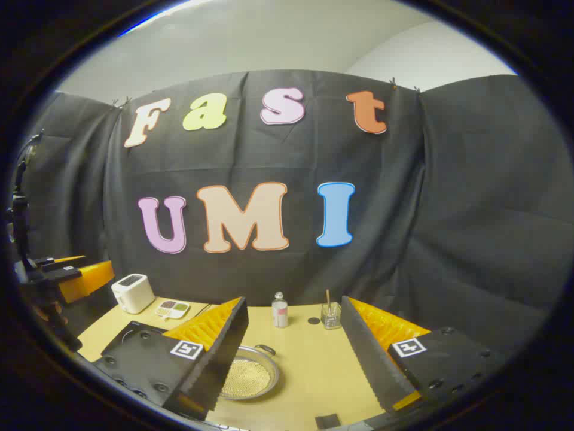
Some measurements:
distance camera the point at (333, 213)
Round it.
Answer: Maybe 0.77 metres.
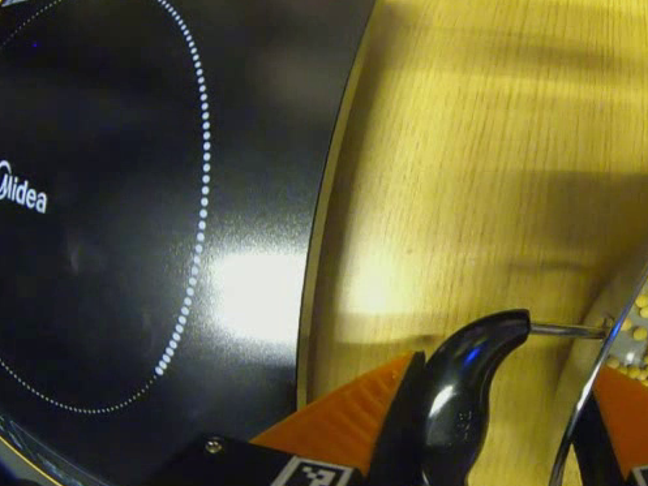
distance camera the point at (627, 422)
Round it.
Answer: Maybe 0.08 metres.
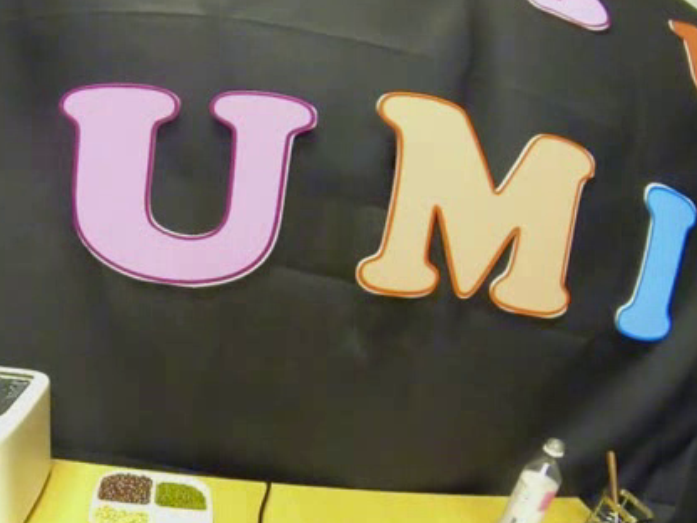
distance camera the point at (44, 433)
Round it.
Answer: Maybe 0.55 metres.
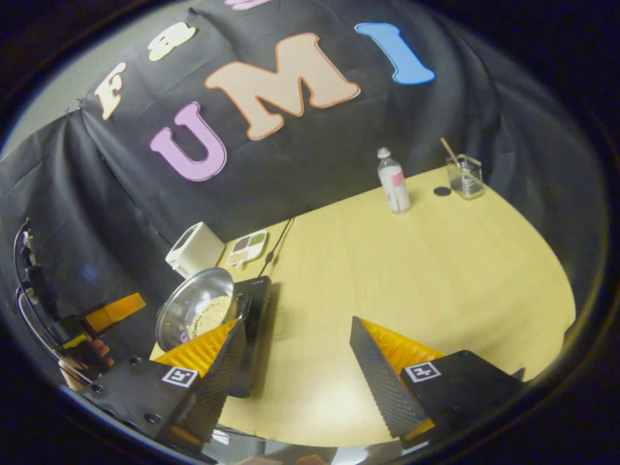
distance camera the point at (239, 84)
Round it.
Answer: Maybe 0.41 metres.
